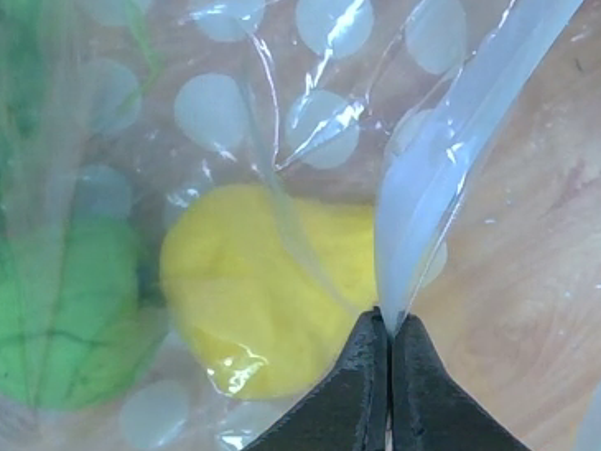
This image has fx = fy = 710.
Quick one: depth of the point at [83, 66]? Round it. The point at [83, 66] sits about 27cm away.
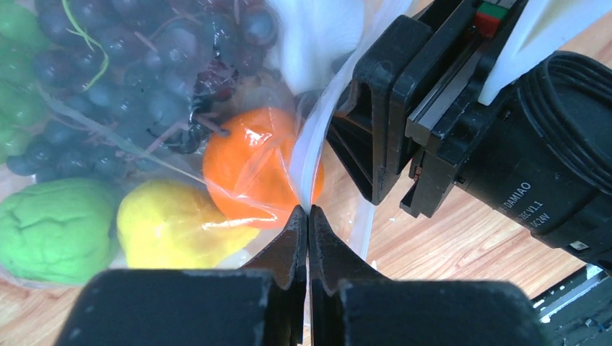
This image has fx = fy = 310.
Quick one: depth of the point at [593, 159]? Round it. The point at [593, 159] sits about 9cm away.
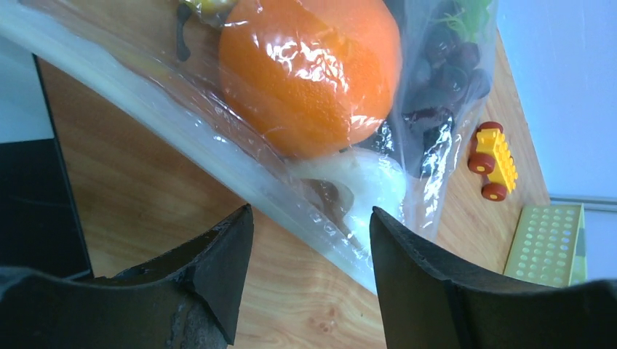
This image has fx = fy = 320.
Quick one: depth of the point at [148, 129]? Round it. The point at [148, 129] sits about 13cm away.
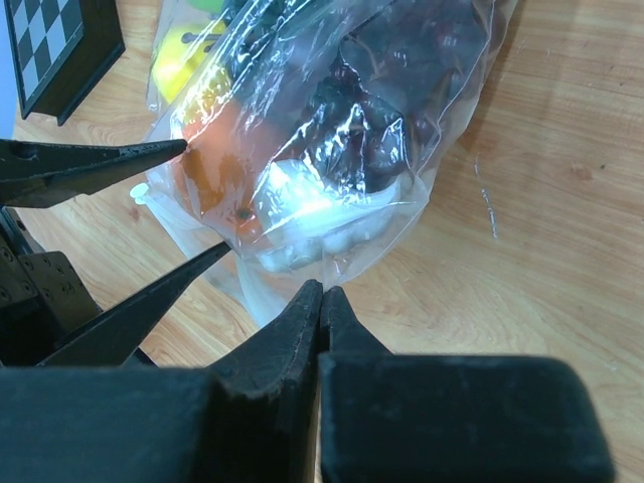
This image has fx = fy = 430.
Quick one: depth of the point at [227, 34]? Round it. The point at [227, 34] sits about 24cm away.
